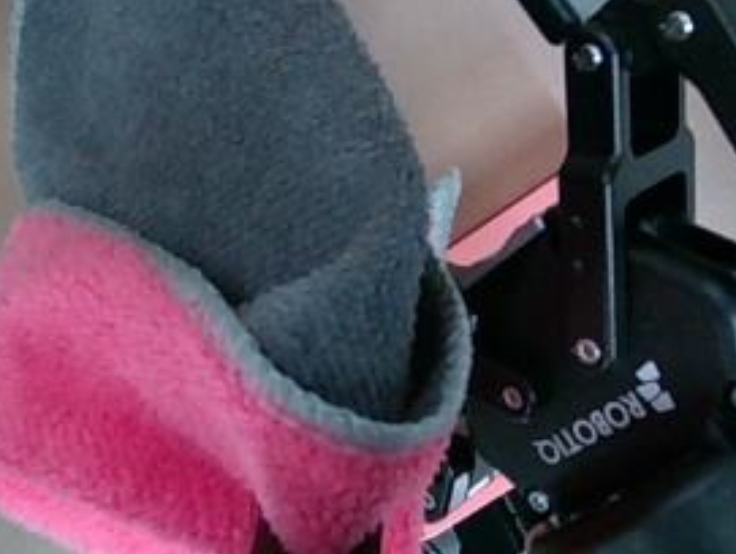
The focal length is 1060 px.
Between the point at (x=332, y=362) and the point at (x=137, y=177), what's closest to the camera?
point at (x=332, y=362)

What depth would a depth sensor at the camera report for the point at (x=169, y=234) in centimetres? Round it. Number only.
16

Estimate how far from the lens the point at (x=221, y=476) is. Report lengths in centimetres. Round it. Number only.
15

